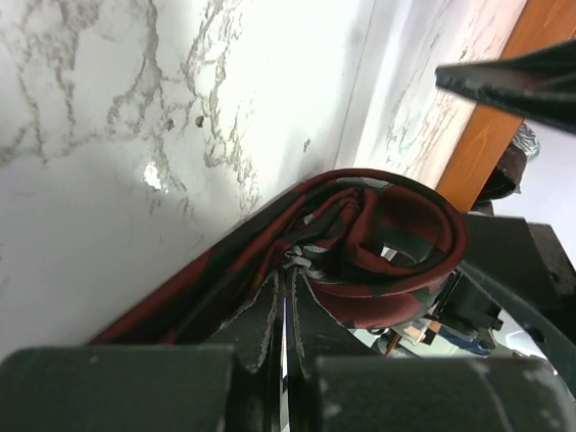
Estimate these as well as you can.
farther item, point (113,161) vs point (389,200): point (389,200)
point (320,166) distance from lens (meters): 0.162
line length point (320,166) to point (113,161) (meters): 0.098
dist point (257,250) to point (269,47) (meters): 0.063
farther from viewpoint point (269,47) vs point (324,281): point (324,281)
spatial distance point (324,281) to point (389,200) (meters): 0.045
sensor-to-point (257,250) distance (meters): 0.133
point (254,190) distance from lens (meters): 0.127
